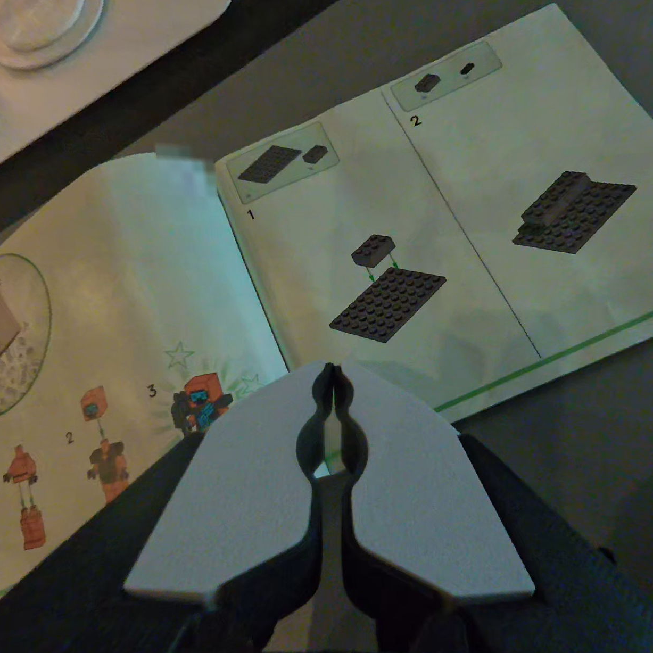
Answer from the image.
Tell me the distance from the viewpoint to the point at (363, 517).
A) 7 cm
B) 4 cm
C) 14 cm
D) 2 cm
A
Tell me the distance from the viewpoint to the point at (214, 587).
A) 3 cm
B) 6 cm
B
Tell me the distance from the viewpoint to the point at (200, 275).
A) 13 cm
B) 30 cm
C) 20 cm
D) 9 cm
C
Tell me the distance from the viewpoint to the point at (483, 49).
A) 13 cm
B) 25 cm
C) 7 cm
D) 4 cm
B
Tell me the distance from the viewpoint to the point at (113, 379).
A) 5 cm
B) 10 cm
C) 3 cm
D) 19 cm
D
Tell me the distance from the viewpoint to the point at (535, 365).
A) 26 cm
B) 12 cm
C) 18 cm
C
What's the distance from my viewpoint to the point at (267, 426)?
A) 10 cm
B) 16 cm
A
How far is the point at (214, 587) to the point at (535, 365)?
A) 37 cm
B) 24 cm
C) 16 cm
C
